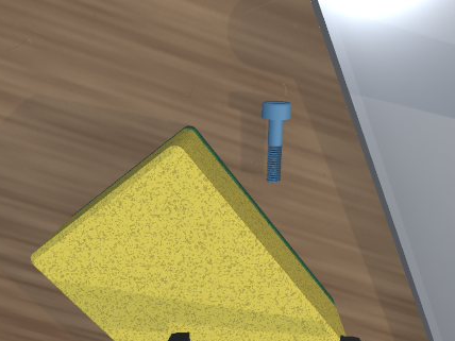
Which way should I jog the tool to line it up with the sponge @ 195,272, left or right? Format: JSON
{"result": "left"}
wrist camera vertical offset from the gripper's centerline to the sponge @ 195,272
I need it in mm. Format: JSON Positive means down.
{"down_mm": -25}
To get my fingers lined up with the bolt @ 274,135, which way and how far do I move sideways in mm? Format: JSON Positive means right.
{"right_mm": 4}
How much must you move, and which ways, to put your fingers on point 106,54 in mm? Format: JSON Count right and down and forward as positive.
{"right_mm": -61, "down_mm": -97, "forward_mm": 45}
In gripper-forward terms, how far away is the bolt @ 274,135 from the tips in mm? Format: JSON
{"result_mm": 36}
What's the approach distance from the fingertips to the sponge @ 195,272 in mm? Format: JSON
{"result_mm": 5}
